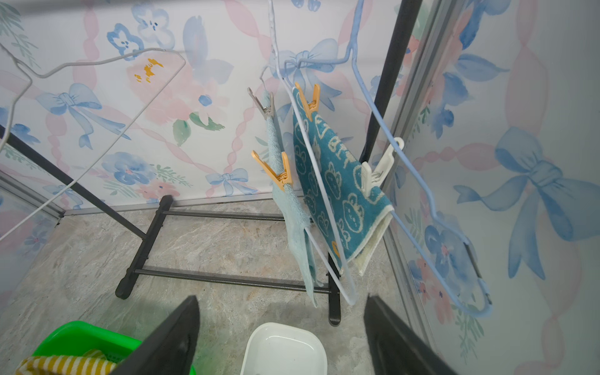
(1) Say whether the blue bunny towel at 337,188 is left of the gripper. Reply YES or NO.
Solution: NO
(2) Say whether the white clothespin at 386,165 is left of the gripper. Reply YES or NO.
Solution: NO
(3) How far in the gripper's pointing direction does the blue bunny towel at 337,188 lie beyond the fingertips (inches)? Roughly is fine.
Solution: 9 in more.
(4) tool tip to the tan clothespin at 287,170, distance please
Give it in inches. Roughly is fine.
Solution: The tan clothespin at 287,170 is 7 in away.
